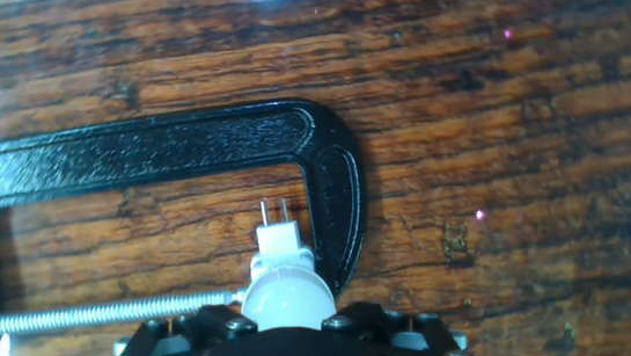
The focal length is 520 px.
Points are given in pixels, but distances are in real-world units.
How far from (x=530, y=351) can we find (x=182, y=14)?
0.338 meters

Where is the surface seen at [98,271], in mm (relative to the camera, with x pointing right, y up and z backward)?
(-151, -65, -363)

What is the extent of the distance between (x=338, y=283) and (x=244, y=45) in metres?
0.174

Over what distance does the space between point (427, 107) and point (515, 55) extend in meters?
0.070

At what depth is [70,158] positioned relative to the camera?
34.6 cm

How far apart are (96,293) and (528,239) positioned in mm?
303

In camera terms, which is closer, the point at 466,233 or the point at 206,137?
the point at 206,137

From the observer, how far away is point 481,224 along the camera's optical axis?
0.371 m

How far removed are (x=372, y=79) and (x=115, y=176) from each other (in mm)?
187

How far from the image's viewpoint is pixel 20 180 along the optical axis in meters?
0.345

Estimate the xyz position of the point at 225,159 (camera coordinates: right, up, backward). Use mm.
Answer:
(-61, 12, -350)

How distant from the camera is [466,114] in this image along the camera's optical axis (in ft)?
1.203

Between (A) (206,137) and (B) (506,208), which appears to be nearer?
(A) (206,137)

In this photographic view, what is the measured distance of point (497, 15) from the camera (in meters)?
0.364

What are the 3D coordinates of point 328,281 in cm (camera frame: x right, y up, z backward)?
(0.8, -6.8, -35.0)

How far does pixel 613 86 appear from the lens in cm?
37.0

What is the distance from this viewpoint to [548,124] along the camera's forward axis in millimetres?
369

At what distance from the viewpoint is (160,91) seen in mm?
358

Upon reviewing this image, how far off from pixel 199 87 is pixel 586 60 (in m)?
0.268

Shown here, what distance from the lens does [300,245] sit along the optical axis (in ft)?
1.153
